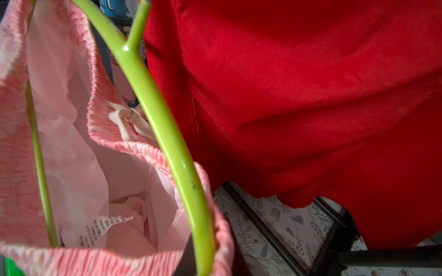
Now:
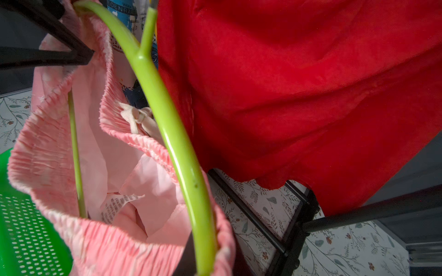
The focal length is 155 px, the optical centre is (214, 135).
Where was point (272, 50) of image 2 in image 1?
[282, 47]
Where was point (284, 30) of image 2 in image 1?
[296, 20]
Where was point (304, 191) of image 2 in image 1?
[339, 210]
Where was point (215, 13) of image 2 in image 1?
[205, 11]
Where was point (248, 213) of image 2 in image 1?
[267, 234]
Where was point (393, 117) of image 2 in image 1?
out of view
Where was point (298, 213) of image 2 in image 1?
[331, 237]
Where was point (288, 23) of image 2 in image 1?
[300, 11]
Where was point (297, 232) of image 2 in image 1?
[330, 264]
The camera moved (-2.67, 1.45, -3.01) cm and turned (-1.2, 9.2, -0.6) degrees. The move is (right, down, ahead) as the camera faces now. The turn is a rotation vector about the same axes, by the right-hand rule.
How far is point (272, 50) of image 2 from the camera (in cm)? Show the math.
Match in image 1: (282, 47)
Lens distortion: small, but non-square pixels can throw off triangulation
Depth by eye: about 17.0 cm
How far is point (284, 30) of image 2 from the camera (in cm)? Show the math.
Match in image 1: (296, 20)
Lens distortion: small, but non-square pixels can throw off triangulation
Depth by eye: about 15.5 cm
